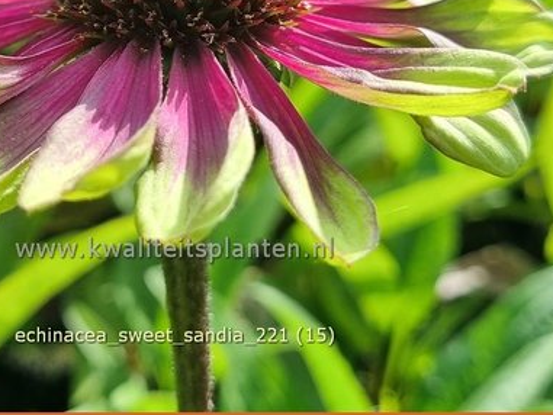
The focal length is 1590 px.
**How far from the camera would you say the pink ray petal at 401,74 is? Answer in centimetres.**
Looks like 18 cm.

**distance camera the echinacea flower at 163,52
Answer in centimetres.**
The depth is 19 cm.

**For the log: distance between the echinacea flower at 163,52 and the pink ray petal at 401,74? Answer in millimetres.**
28 mm or so.

